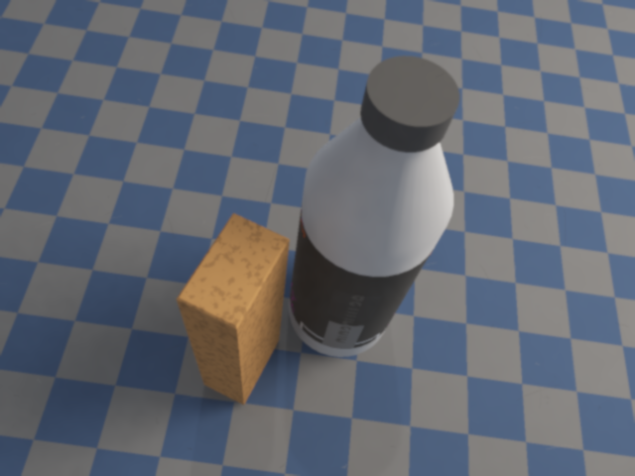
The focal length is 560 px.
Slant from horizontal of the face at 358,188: 64°
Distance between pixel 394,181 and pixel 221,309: 3.0 inches
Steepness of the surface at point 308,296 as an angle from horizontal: 90°
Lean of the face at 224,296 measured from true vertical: 90°
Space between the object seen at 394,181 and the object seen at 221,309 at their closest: 0.4 inches
